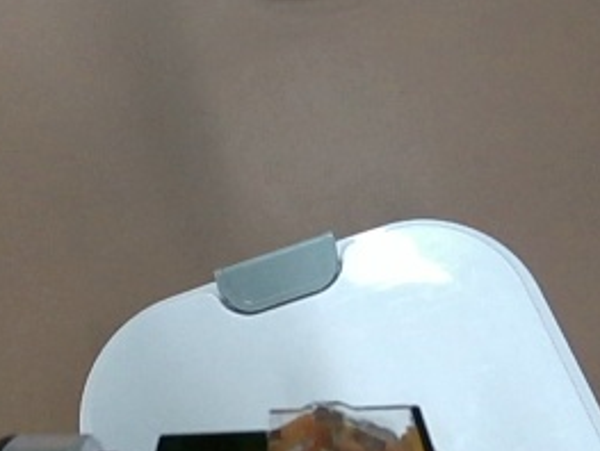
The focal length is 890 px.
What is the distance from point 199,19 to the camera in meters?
0.754

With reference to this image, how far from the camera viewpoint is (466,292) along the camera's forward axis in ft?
1.443

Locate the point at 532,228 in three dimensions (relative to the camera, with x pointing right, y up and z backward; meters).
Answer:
(0.162, -0.002, -0.619)

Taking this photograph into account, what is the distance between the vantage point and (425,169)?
65.3 cm

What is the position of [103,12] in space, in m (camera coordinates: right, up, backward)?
(-0.174, 0.189, -0.775)

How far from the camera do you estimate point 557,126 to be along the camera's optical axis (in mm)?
655

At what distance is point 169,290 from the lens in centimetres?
63.6

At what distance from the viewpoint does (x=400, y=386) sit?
0.423 meters

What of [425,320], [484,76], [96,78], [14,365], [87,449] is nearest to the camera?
[87,449]

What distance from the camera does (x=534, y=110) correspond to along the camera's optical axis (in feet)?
2.179

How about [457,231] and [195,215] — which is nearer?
[457,231]

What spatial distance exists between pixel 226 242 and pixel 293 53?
0.177 metres

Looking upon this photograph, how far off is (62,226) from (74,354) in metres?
0.106

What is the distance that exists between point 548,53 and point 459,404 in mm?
367

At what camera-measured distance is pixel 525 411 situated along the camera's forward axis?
1.340ft

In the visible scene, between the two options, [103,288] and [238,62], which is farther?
[238,62]

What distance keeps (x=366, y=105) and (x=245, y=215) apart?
0.130m

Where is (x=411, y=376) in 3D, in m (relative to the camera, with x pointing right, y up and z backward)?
(0.053, -0.072, -0.423)

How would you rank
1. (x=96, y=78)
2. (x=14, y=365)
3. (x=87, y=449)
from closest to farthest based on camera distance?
(x=87, y=449) < (x=14, y=365) < (x=96, y=78)

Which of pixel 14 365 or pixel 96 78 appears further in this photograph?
pixel 96 78

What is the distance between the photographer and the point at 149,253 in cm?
65.3

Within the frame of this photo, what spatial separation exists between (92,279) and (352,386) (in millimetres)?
289

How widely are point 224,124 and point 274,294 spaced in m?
0.278
